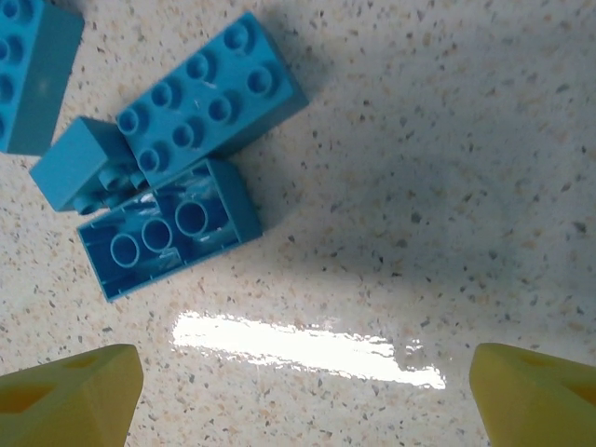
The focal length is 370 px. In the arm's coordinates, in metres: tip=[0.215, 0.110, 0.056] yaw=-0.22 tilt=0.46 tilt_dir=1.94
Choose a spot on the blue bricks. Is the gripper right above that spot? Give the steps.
Blue bricks: pixel (209, 99)
Where the gripper would land: (337, 307)
Offset right in the image: about -0.040 m
Offset up in the image: about 0.076 m
Image right, in the arm's axes = (cos(yaw), sin(yaw)) = (cos(-0.22), sin(-0.22)) = (0.976, -0.218)
Image up, in the arm's axes = (-sin(yaw), cos(yaw)) = (0.218, 0.976)
Move = offset right * image right + offset up * image up = -0.040 * (0.976, -0.218) + 0.076 * (0.218, 0.976) = (-0.022, 0.083) m
Target = tip + move = (0.215, 0.110) + (-0.022, 0.083) = (0.193, 0.193) m
Distance to move = sqrt((-0.022)^2 + 0.083^2) = 0.086 m
Lined up (within 0.02 m)? 0.086 >= 0.02, so no
